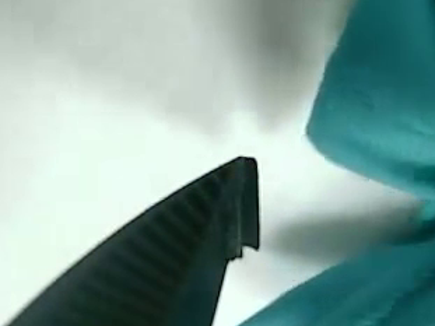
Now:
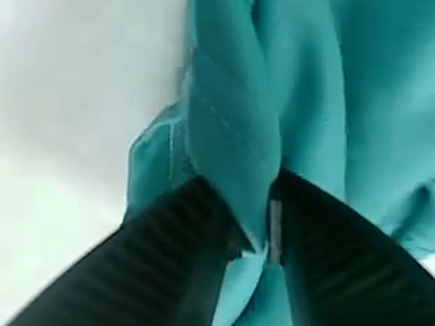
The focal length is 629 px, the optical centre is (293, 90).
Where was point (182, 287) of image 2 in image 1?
on the gripper
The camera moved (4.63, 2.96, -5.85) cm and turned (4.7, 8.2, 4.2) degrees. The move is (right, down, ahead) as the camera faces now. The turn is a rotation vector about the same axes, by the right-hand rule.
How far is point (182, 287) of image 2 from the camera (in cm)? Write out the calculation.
Match in image 1: it moves with the camera, so can't triangulate
Depth by eye ≈ 9.4 cm
